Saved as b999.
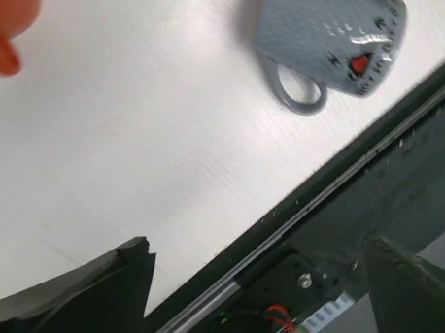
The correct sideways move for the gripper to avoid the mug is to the left.
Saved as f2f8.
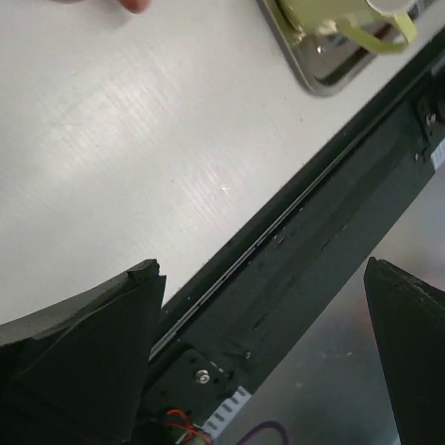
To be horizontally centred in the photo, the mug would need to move left.
